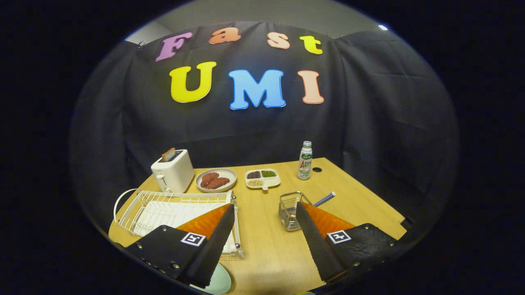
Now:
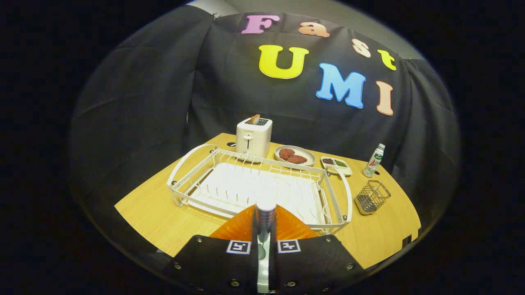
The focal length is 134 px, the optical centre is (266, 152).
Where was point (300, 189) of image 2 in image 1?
hidden
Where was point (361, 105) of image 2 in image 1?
[283, 103]
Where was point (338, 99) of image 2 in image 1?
[256, 104]
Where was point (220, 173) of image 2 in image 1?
[149, 211]
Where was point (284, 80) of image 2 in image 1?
[196, 102]
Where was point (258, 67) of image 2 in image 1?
[170, 96]
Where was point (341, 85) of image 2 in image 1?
[255, 88]
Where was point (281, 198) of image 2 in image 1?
hidden
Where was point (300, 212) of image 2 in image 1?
hidden
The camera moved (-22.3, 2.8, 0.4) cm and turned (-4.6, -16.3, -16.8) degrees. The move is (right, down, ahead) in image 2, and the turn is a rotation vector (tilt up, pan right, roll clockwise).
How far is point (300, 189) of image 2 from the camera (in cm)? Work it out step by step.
Same point in image 1: hidden, so can't triangulate
Depth by eye ~ 42.2 cm
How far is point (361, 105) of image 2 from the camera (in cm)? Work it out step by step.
Same point in image 1: (283, 103)
Lens distortion: too large to triangulate
Depth by eye ~ 71.4 cm
